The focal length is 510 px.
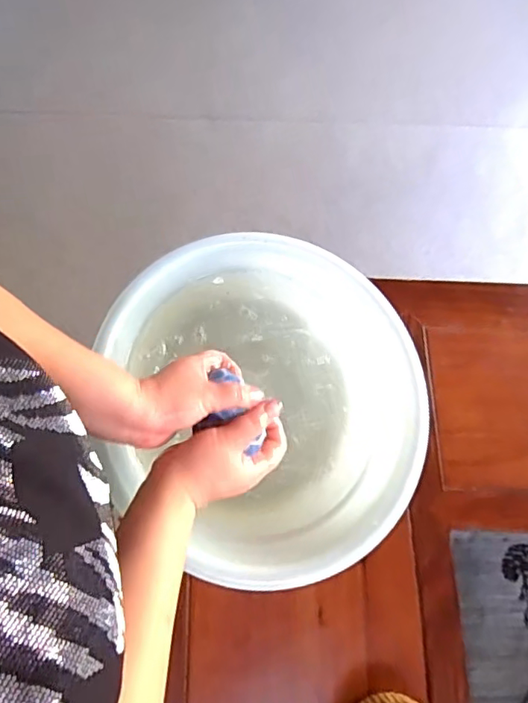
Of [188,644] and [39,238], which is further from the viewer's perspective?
[39,238]

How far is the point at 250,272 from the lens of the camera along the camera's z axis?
64.6 cm

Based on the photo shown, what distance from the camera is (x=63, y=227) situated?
159.6 cm

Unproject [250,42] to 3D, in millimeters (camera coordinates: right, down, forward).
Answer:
(-46, -1187, 1757)

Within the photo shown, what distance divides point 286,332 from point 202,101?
1572mm

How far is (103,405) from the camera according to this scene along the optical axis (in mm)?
435

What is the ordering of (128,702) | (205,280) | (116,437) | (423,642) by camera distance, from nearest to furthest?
(128,702) < (116,437) < (205,280) < (423,642)

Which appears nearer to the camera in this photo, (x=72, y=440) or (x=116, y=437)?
(x=72, y=440)

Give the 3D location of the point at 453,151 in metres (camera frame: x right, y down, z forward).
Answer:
(0.590, -0.647, 1.597)

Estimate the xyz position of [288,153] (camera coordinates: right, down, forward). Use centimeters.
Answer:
(7.8, -64.2, 155.2)

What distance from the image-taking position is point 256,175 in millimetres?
1596

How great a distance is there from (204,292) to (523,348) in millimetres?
465

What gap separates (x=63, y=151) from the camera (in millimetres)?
1483

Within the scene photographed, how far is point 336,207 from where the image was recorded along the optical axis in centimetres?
162.9

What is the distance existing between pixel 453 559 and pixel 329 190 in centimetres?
116.5

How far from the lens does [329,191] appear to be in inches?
63.42

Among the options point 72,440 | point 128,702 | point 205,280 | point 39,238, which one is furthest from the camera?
point 39,238

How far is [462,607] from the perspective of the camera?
742 mm

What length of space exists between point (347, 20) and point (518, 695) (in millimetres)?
1810

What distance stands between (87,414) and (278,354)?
286 mm

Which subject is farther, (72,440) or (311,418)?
(311,418)

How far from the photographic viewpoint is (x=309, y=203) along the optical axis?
163.6cm

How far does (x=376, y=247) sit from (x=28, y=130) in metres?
1.169
